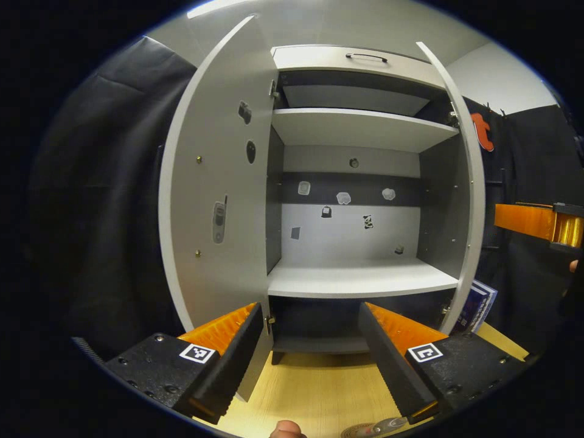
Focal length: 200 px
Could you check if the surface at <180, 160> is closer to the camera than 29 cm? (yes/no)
yes
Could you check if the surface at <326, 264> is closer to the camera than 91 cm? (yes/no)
yes
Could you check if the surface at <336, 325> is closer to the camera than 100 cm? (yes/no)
yes
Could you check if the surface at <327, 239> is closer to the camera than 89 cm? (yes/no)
yes
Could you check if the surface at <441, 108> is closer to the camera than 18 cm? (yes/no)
no
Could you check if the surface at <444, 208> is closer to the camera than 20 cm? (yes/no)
no
